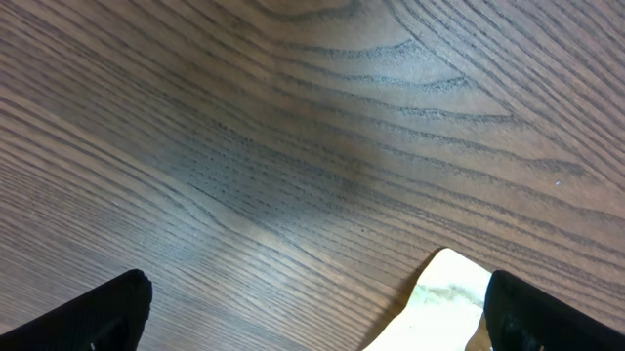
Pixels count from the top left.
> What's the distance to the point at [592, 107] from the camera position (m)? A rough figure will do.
Approximately 0.16 m.
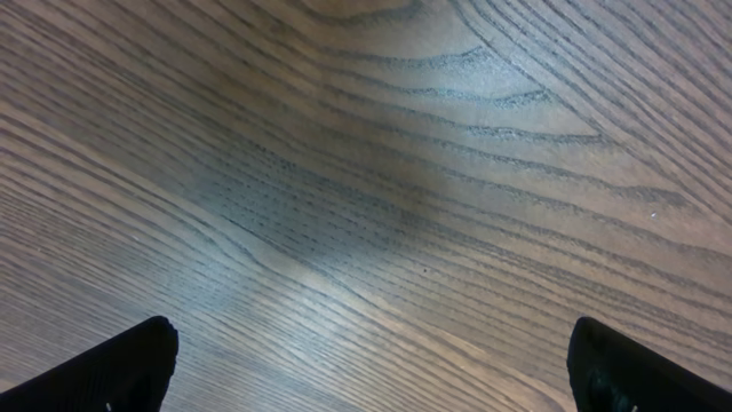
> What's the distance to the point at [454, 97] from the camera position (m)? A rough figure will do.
Approximately 0.16 m.
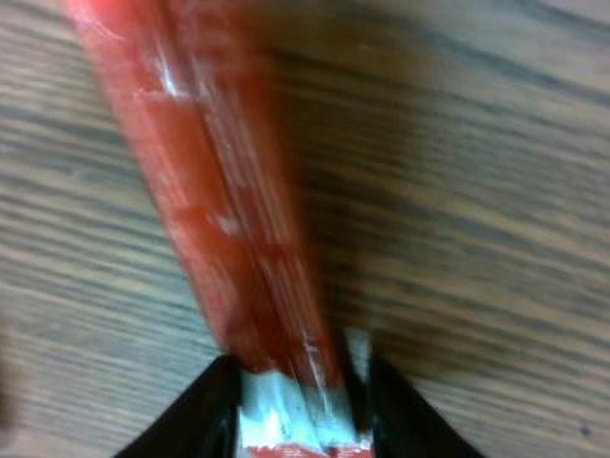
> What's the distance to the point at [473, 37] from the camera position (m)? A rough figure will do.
Approximately 0.07 m.
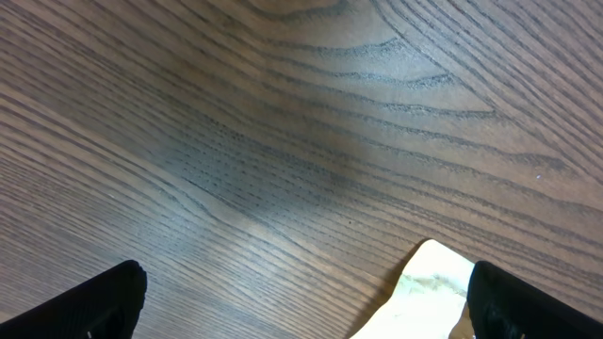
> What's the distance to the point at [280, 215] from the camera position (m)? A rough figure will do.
Approximately 0.18 m.
